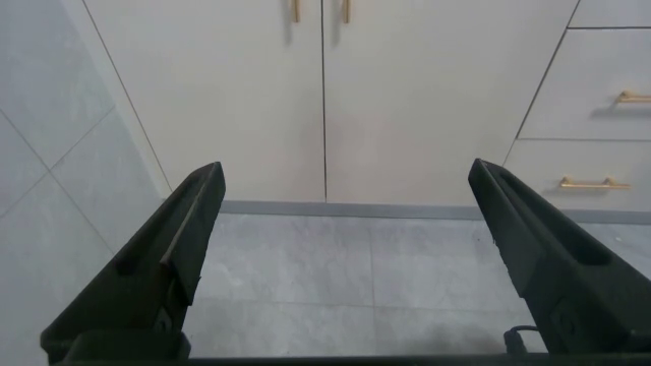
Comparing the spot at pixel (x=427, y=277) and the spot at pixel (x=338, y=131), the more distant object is the spot at pixel (x=427, y=277).
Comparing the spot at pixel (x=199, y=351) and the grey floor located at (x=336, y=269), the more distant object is the grey floor located at (x=336, y=269).
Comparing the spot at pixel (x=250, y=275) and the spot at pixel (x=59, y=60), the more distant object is the spot at pixel (x=250, y=275).
